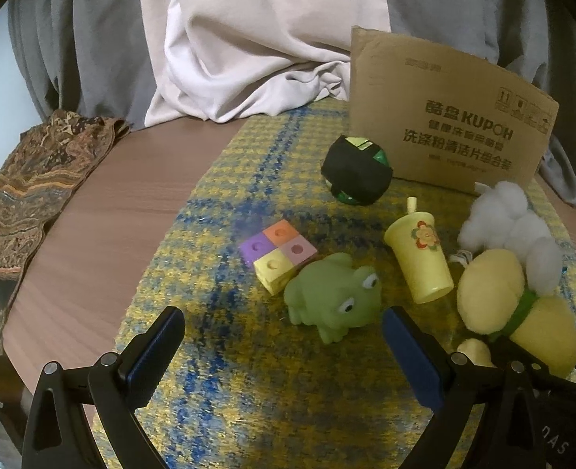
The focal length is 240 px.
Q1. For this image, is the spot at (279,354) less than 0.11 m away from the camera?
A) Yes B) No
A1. B

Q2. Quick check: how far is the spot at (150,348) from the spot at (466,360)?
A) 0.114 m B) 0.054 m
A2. A

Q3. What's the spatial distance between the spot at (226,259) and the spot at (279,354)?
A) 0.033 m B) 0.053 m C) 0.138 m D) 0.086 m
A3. D

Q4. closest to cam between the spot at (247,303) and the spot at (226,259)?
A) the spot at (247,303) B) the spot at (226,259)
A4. A

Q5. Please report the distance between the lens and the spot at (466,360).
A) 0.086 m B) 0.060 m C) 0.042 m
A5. B

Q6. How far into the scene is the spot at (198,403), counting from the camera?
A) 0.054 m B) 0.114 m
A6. B

